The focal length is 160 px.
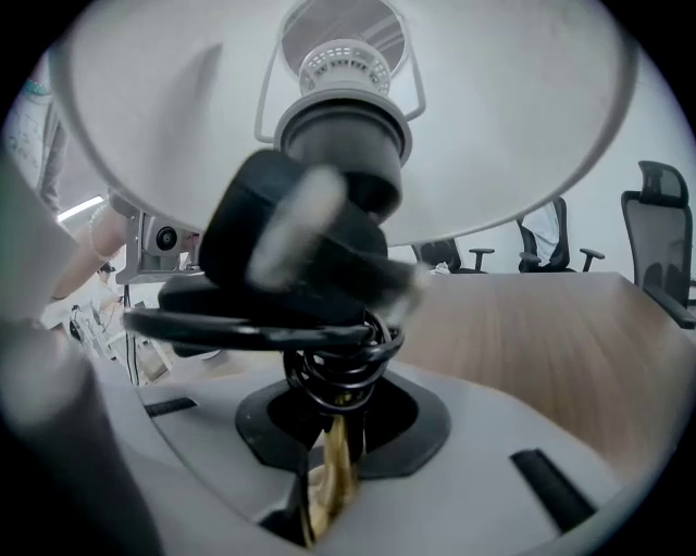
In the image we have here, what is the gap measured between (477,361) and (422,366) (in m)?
0.085

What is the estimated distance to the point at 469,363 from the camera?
192mm

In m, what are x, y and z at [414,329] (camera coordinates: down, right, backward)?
(0.107, 0.134, -0.308)

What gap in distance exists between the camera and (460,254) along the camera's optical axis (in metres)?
1.440

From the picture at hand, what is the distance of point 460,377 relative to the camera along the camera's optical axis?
17.7 cm

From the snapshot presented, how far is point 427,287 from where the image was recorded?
0.479 meters

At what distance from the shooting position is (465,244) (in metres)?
1.381

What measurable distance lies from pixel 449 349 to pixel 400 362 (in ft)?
0.277

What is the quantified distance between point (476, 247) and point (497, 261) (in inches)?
9.25

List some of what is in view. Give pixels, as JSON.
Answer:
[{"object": "lamp", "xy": [333, 457]}]

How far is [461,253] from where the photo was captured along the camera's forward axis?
56.48 inches

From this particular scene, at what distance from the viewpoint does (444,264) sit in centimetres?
139.5

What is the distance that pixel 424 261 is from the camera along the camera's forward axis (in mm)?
1407

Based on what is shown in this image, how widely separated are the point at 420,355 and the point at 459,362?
0.062 m

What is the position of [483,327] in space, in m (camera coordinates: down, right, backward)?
(0.095, 0.250, -0.247)
